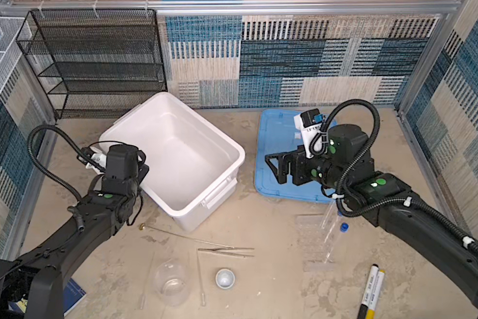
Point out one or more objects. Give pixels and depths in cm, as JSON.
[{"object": "clear test tube rack", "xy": [319, 250], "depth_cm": 90.9}, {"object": "metal tweezers", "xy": [229, 250], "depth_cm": 91.8}, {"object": "clear glass flask", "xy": [173, 281], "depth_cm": 88.5}, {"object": "black mesh shelf rack", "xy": [76, 54], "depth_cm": 110.6}]
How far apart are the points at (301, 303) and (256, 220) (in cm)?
22.3
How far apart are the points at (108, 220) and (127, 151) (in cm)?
14.7
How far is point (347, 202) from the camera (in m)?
0.627
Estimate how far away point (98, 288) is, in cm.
85.7
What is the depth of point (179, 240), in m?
0.940
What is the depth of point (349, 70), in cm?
118.7
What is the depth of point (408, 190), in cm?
58.4
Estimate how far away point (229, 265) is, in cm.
88.8
